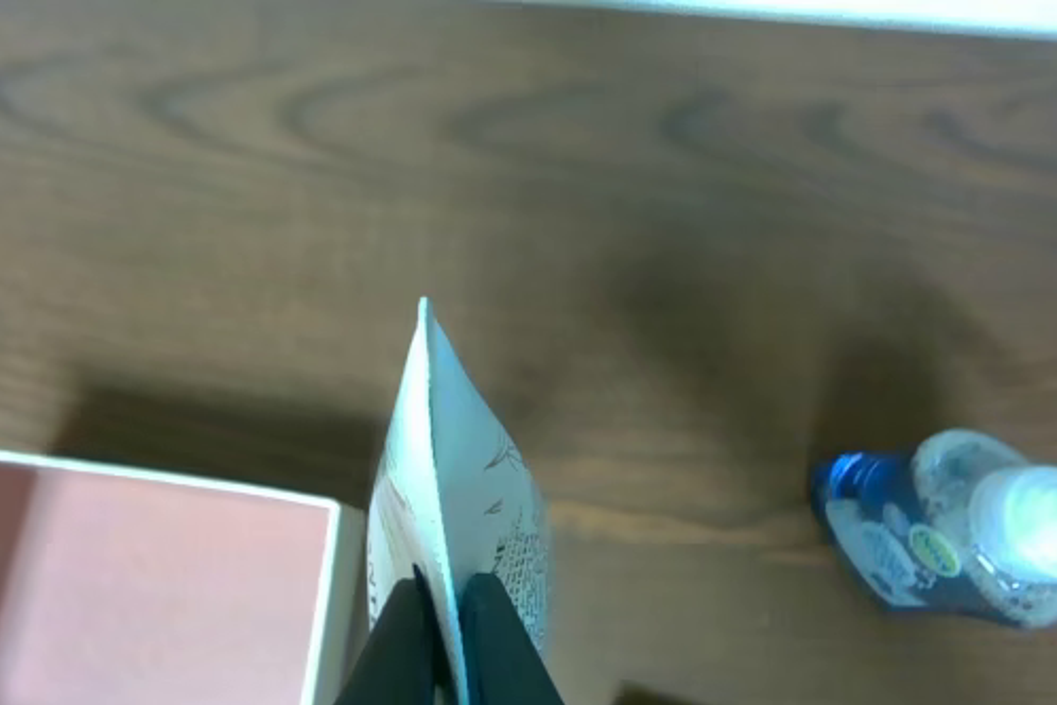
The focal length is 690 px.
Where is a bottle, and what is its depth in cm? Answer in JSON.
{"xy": [979, 534], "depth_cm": 26.3}
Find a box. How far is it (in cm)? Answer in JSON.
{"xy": [102, 608], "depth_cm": 36.4}
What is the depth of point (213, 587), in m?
0.366
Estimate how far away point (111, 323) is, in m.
0.407
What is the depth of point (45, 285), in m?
0.414
